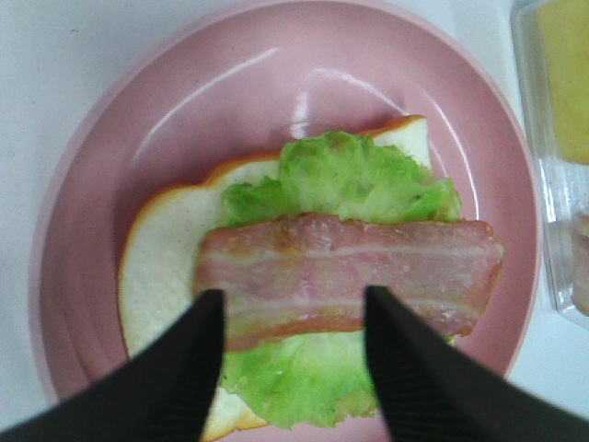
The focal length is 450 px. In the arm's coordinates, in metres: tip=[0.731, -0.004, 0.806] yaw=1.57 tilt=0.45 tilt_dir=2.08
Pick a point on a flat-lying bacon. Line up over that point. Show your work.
Flat-lying bacon: pixel (350, 267)
Spot straight below the gripper: (250, 281)
Gap right in the picture: about 0.038 m
Gap up in the picture: about 0.001 m
Picture right, in the arm's axes = (cos(yaw), sin(yaw)) = (cos(1.57), sin(1.57)) = (0.001, 1.000)
Picture up, in the arm's axes = (-sin(yaw), cos(yaw)) = (-1.000, 0.001)
Move = gap right * picture right + gap up * picture up = 0.038 * (0.001, 1.000) + 0.001 * (-1.000, 0.001) = (-0.001, 0.038) m
Goal = tip + move = (0.731, -0.004) + (-0.001, 0.038) = (0.730, 0.034) m
Distance to move = sqrt((-0.001)^2 + 0.038^2) = 0.038 m
Lined up already (within 0.02 m)? 0.038 >= 0.02, so no
